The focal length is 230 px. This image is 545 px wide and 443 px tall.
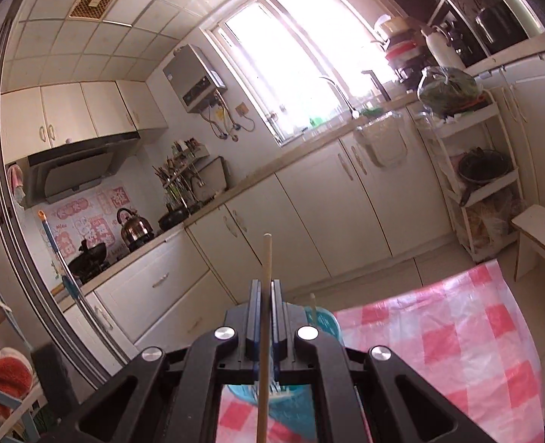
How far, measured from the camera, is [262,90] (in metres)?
1.57

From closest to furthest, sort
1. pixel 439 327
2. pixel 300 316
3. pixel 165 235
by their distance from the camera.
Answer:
pixel 300 316, pixel 439 327, pixel 165 235

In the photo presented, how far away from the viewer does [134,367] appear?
5.4 centimetres

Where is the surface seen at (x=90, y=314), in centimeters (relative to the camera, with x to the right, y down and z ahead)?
(-56.8, 28.5, 51.9)

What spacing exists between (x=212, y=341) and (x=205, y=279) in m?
1.48

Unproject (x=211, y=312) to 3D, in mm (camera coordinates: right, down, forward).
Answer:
(-391, 579, 1382)

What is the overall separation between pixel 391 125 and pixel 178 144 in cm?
164.7

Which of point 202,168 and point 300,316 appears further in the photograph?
point 202,168

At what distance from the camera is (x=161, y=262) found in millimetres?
1227

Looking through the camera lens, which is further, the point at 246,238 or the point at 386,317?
the point at 246,238

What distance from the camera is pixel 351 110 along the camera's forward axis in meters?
1.25

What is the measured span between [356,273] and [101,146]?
1.73 m

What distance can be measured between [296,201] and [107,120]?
4.946 ft

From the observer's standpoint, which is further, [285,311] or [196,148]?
[196,148]

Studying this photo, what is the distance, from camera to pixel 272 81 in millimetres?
1518

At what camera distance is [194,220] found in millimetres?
1443

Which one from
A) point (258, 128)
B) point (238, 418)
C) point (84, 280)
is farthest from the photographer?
point (258, 128)

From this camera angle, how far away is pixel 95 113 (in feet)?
3.98

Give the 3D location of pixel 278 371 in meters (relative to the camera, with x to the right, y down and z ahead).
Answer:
(0.002, 0.049, 0.065)

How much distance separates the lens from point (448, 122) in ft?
1.91

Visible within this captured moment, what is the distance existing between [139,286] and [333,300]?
103.4cm

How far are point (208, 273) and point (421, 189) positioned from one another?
1354 mm

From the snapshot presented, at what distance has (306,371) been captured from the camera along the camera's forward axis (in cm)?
6.4
